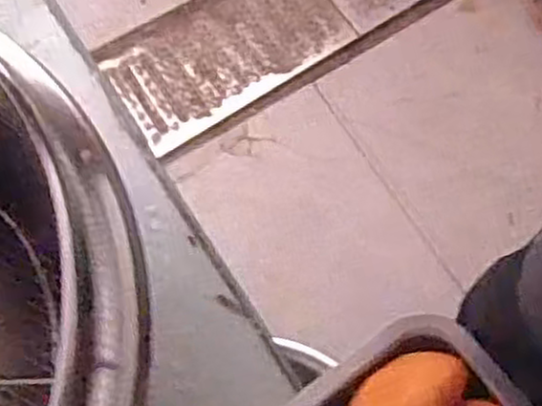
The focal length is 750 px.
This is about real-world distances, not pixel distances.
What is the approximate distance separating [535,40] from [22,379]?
49.22 inches

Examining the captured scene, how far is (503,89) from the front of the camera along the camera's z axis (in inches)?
55.23

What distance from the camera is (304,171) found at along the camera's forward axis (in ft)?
4.553

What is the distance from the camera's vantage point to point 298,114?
1.422 m

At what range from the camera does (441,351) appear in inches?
18.92

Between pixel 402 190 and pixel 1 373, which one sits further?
pixel 402 190

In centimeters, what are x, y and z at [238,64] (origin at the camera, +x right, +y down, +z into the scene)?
(-6.3, -26.8, 145.8)

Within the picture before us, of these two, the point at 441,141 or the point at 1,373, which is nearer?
the point at 1,373

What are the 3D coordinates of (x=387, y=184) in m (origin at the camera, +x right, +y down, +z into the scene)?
(0.214, -0.033, 1.373)

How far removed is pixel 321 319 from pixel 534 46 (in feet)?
2.234

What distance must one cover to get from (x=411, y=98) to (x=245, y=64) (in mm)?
327

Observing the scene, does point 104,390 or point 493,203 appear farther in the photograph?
point 493,203

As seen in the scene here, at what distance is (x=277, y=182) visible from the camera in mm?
1384

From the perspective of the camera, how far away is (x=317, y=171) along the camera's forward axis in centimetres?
138.7

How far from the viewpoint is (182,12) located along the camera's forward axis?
1.515 metres

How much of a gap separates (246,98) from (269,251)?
307mm

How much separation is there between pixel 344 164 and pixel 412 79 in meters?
0.221

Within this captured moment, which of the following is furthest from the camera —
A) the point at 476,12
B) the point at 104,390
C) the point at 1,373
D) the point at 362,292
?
the point at 476,12

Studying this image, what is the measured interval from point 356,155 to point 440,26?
1.037 ft

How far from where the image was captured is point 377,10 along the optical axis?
147.5cm

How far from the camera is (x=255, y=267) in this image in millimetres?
1329

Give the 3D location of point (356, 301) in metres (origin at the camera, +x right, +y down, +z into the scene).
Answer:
(0.148, 0.172, 1.301)

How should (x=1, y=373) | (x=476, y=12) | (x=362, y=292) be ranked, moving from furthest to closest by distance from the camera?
(x=476, y=12) > (x=362, y=292) > (x=1, y=373)
